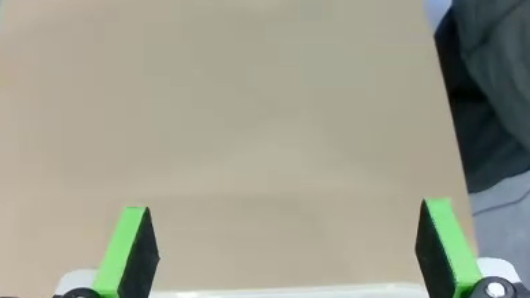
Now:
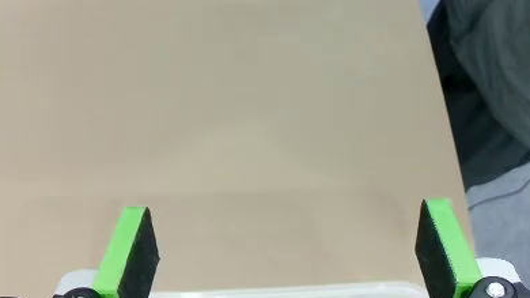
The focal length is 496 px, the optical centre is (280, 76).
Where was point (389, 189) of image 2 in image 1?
[395, 195]
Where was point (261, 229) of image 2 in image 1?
[270, 231]
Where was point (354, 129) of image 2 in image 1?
[361, 136]
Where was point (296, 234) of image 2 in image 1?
[305, 237]
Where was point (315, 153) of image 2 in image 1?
[324, 158]
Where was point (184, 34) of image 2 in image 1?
[196, 40]
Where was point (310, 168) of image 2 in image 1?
[319, 173]
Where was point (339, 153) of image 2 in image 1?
[347, 158]
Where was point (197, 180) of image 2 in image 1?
[208, 183]
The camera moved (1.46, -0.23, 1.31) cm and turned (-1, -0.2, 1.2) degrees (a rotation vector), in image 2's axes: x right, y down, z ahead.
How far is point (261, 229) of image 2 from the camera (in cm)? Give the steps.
Match in image 1: (270, 231)
Lens distortion: too large to triangulate
Estimated depth ≈ 50.9 cm
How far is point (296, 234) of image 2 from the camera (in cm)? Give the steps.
Match in image 1: (305, 237)
Lens distortion: too large to triangulate
Estimated depth ≈ 50.9 cm
